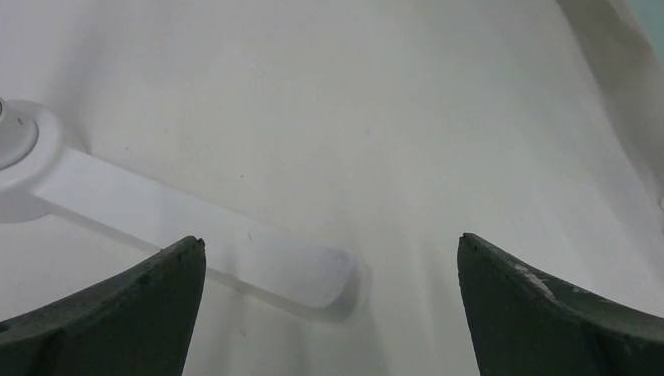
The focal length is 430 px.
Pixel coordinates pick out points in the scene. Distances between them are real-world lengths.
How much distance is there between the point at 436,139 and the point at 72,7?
261 mm

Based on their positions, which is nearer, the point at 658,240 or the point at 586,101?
the point at 658,240

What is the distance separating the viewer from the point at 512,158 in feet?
0.83

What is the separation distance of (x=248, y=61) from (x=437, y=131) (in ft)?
0.42

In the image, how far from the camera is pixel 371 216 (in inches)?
8.98

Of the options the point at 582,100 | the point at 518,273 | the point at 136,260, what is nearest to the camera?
the point at 518,273

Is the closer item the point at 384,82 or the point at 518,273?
the point at 518,273

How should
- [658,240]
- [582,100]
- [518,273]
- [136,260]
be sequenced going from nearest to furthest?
[518,273], [136,260], [658,240], [582,100]

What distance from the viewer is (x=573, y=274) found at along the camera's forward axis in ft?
0.71

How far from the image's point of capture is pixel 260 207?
0.746 feet

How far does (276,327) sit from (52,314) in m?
0.12

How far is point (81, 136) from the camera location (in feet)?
0.80

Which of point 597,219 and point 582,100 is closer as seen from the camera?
point 597,219

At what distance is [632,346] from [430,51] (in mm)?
260

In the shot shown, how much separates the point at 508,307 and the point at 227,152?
179 millimetres

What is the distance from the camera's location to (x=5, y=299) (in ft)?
0.64

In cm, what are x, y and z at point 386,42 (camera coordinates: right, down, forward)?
(3.7, -9.9, 29.5)

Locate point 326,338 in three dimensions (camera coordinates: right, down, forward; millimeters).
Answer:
(-2, 68, 196)

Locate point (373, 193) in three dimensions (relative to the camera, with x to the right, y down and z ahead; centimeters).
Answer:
(2.3, 0.3, 23.5)

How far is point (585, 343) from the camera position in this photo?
73 mm

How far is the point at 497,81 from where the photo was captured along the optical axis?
0.925 feet

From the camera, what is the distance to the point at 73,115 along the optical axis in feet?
0.82
